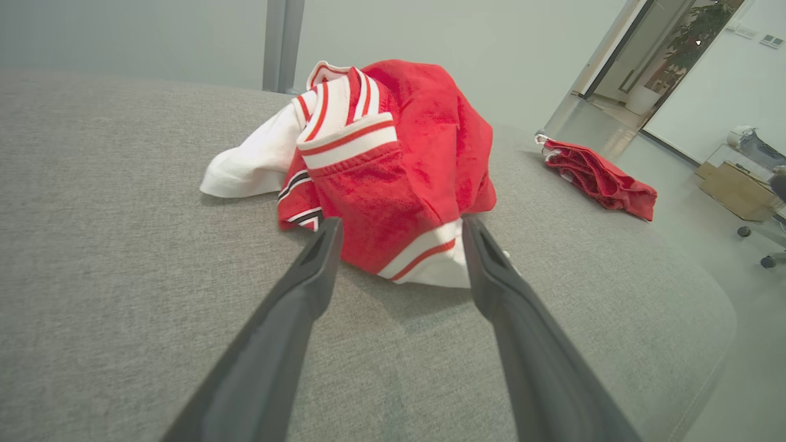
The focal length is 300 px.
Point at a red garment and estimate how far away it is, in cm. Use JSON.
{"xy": [621, 192], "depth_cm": 39.0}
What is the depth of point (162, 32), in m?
0.51
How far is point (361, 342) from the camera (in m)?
0.16
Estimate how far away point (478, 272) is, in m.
0.09
